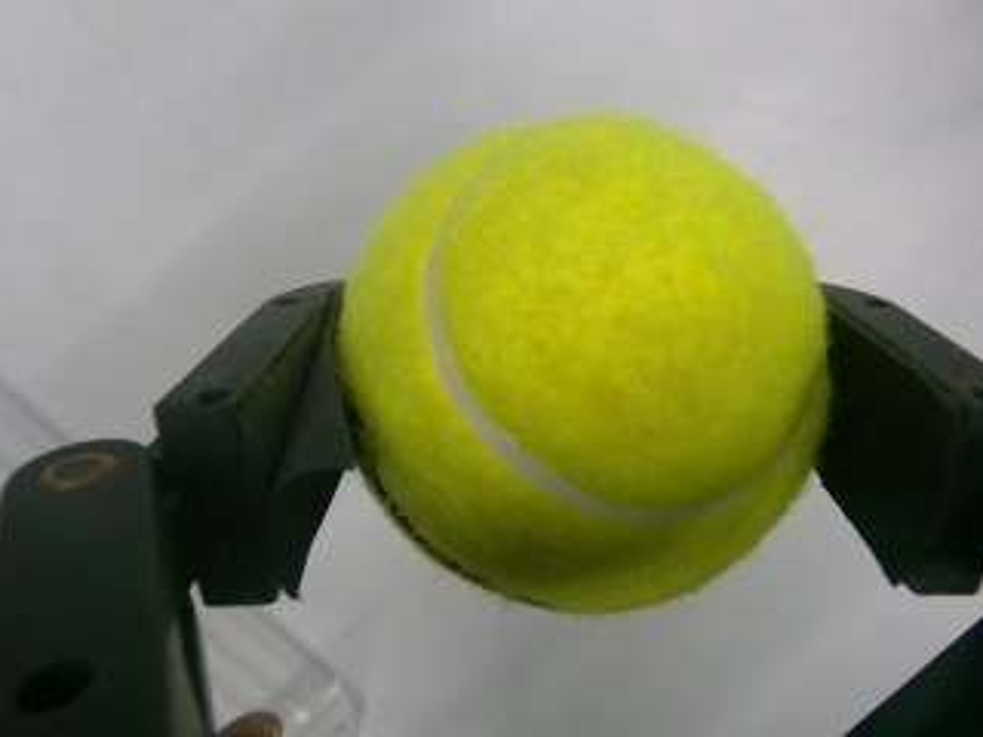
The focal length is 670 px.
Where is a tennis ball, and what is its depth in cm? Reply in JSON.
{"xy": [582, 330], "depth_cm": 7.6}
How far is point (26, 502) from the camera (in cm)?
6.5
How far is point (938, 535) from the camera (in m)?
0.081
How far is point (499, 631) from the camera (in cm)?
20.9
